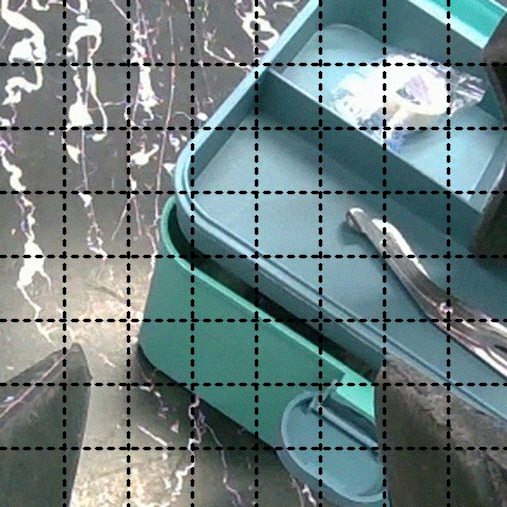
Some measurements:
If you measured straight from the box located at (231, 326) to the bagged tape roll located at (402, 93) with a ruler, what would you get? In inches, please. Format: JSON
{"estimate_in": 5}
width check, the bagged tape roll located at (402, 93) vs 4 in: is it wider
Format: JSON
{"estimate": false}
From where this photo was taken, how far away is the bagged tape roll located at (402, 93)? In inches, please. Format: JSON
{"estimate_in": 12}
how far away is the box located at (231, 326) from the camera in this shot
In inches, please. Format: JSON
{"estimate_in": 11}
